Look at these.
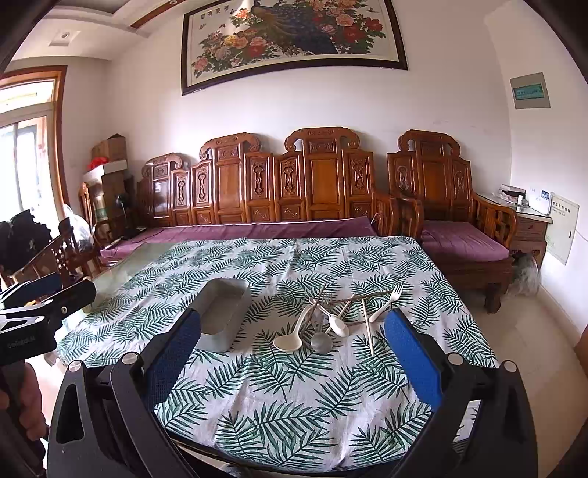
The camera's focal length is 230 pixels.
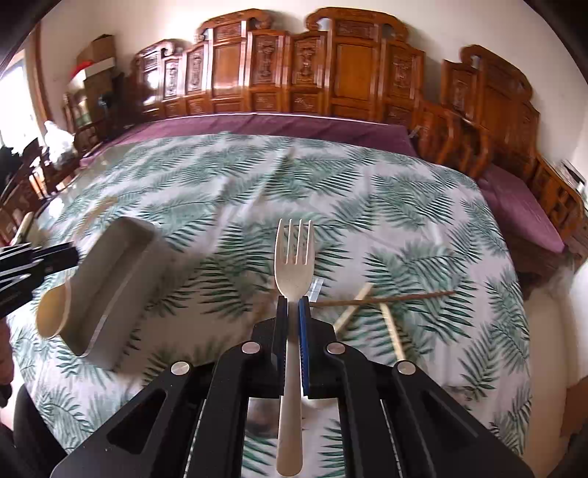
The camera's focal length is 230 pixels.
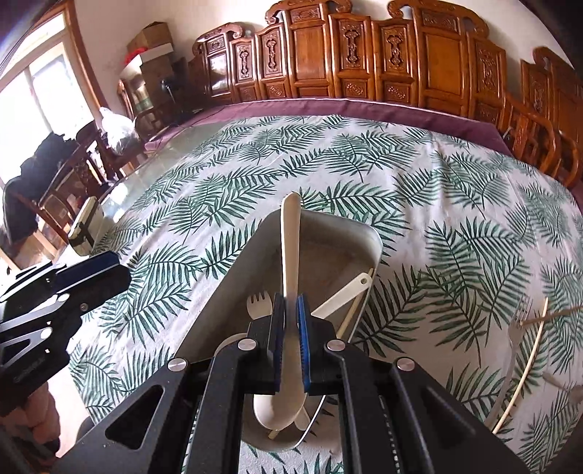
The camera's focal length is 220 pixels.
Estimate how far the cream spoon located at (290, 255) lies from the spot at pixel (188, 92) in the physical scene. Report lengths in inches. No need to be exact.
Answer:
Close to 75 in.
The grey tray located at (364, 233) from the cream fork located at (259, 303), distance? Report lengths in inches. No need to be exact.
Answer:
roughly 5 in
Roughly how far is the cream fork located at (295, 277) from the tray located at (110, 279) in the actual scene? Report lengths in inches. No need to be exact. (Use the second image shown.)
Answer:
roughly 12 in
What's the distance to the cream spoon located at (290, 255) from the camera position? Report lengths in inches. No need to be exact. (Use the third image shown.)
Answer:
5 in.
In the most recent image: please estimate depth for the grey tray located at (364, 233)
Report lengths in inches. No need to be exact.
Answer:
It's 8 in away.
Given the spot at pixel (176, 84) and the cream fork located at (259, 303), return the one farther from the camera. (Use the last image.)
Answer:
The spot at pixel (176, 84) is the farther one.
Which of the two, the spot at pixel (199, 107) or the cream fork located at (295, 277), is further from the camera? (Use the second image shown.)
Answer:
The spot at pixel (199, 107) lies farther out.
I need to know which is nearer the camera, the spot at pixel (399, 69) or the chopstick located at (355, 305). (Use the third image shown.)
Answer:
The chopstick located at (355, 305) is nearer the lens.
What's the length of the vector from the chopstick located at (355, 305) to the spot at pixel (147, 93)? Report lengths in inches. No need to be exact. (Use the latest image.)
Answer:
75 in or so.
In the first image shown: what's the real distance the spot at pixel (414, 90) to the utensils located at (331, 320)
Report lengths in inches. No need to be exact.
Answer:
It's about 67 in.
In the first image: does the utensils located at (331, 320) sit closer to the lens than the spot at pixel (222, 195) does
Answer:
Yes.
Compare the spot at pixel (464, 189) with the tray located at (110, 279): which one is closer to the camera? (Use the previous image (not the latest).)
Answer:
Going with the tray located at (110, 279).
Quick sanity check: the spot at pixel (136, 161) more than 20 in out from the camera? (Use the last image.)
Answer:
Yes.
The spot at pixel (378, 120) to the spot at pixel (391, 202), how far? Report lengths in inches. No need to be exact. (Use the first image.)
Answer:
About 32 in, straight-line.
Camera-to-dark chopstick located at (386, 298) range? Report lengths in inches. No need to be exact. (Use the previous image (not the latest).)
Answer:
Its depth is about 10 in.
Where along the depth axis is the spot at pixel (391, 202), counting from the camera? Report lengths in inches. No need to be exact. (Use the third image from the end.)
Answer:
37 in, roughly.
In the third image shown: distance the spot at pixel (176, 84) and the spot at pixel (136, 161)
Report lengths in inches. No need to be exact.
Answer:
26 in
